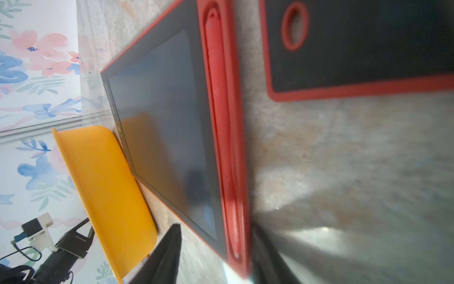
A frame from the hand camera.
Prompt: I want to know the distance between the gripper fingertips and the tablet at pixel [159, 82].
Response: 9.8 centimeters.

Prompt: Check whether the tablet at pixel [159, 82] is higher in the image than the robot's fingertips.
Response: Yes.

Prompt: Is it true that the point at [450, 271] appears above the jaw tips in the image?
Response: No.

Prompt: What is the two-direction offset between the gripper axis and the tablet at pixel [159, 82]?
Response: Left 4.1 centimeters and up 7.3 centimeters.

